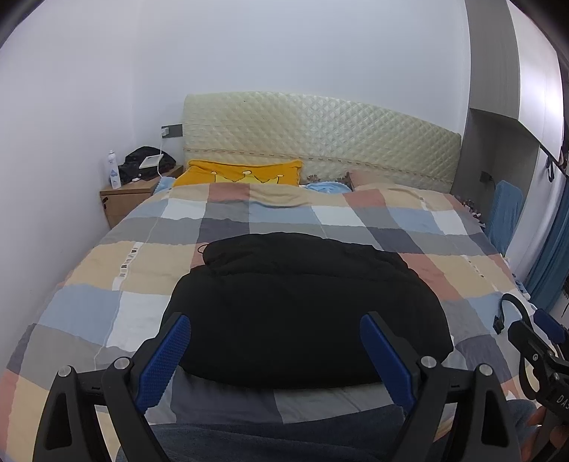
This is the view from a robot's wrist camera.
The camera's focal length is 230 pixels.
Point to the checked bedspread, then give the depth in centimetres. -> [93, 277], 47.5cm
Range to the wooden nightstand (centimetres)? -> 105.1cm.
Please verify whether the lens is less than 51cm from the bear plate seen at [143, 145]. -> Can't see any bear plate.
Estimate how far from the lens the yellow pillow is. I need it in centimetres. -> 110.2cm.
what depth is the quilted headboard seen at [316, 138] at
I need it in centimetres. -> 119.7cm.
